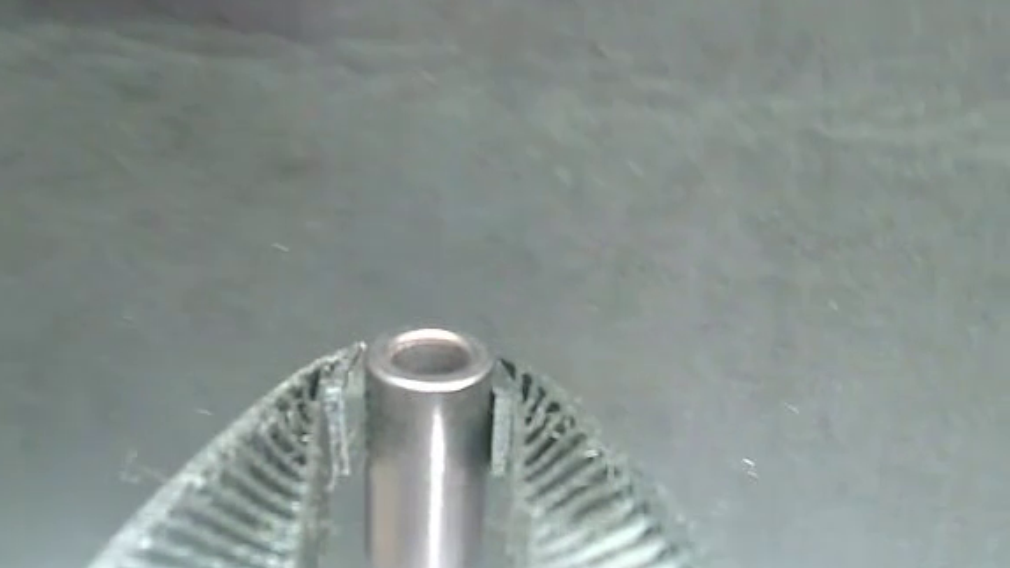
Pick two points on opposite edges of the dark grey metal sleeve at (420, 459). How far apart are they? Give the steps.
Actual span ≈ 1.9 cm
Edges: (366, 459), (490, 459)
Span in pixels = 490 - 366 = 124 px
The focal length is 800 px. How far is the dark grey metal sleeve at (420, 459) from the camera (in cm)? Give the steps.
Distance = focal length × actual span / span in pixels = 800 × 1.9 / 124 = 12.3 cm
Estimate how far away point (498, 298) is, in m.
0.229
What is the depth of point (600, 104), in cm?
22.5
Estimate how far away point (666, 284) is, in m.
0.229
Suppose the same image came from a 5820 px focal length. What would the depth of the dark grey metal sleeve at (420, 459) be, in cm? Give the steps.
Distance = focal length × actual span / span in pixels = 5820 × 1.9 / 124 = 89.2 cm
